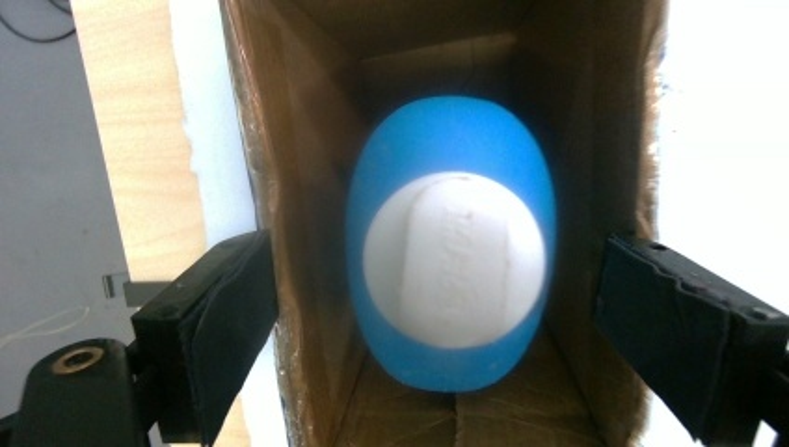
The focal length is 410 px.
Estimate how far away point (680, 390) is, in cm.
6.8
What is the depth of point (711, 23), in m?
0.23
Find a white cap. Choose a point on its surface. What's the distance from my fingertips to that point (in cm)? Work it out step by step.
Where the fingertips would meet: at (429, 250), depth: about 11.4 cm
White cap: at (453, 243), depth: about 7.8 cm
Ahead = object depth - fingertip depth = 7.8 - 11.4 = -3.6 cm
Right of the fingertips: about 0.2 cm
Down from the fingertips: about -0.4 cm
Total distance = sqrt(ahead^2 + right^2 + down^2) = sqrt((-3.6)^2 + 0.2^2 + (-0.4)^2) = 3.6 cm
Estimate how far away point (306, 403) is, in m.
0.10
